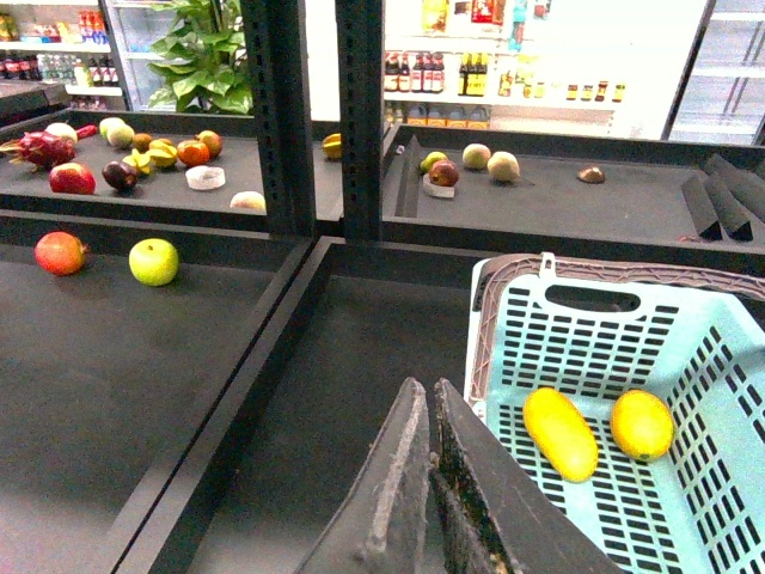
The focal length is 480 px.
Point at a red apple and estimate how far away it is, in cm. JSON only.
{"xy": [61, 252], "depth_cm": 86.4}
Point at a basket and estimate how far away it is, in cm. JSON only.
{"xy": [718, 358], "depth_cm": 50.6}
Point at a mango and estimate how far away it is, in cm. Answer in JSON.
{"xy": [560, 433], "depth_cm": 53.8}
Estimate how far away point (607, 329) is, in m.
0.565
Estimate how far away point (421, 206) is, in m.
1.201
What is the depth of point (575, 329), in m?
0.576
